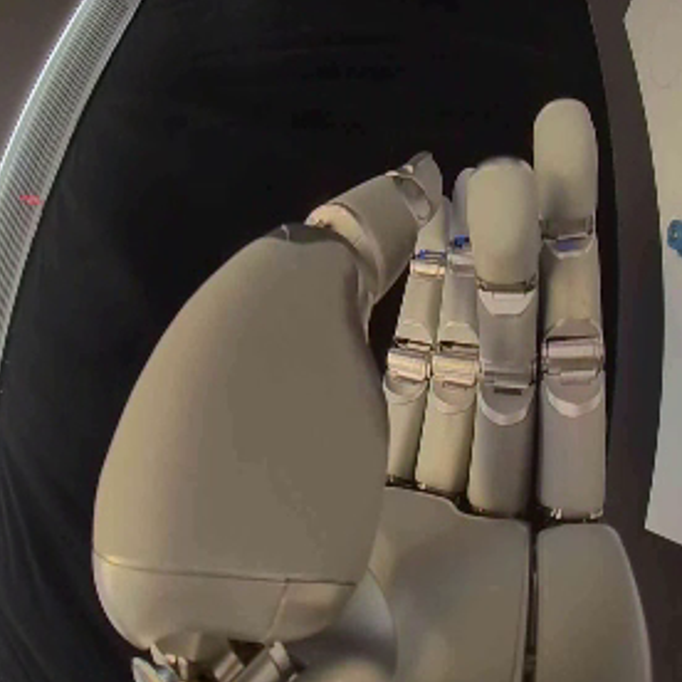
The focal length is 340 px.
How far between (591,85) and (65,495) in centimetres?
156.3

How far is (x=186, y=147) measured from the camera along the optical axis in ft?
2.503

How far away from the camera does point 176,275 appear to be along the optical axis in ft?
2.339

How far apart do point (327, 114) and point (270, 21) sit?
0.369 meters

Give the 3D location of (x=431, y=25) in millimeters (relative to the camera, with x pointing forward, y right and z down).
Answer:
(586, 197, -547)

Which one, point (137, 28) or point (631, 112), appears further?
point (137, 28)

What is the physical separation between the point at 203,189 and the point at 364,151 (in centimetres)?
38.9

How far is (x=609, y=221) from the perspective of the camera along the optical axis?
310 millimetres

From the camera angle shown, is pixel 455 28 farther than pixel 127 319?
No

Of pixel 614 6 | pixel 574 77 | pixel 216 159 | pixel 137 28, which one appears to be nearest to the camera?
pixel 614 6

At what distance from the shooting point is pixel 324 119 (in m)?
0.636

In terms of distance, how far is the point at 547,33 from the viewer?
0.502m

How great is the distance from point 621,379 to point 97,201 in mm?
1281

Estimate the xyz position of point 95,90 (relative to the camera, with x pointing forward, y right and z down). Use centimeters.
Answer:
(103.3, -105.3, -81.0)

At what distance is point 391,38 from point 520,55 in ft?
0.921

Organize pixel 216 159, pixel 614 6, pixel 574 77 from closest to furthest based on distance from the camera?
pixel 614 6, pixel 574 77, pixel 216 159

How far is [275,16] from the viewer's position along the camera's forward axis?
2.405 feet

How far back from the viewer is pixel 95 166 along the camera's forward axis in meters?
0.916

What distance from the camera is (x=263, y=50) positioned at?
2.382 ft

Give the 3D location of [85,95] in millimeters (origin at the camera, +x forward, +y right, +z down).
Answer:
(1047, -1124, -813)

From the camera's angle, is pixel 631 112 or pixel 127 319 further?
pixel 127 319

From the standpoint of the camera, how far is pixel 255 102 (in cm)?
70.6

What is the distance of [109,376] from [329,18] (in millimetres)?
914
